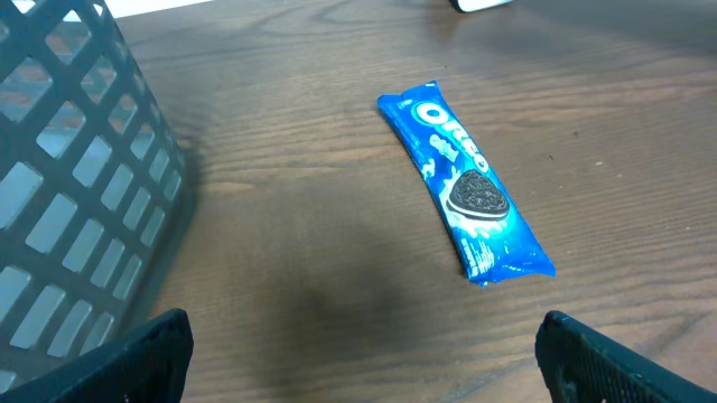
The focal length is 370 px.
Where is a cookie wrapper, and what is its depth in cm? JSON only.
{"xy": [501, 253], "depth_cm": 24.1}
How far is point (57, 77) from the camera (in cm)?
15.7
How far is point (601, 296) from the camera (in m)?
0.244
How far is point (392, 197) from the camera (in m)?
0.300
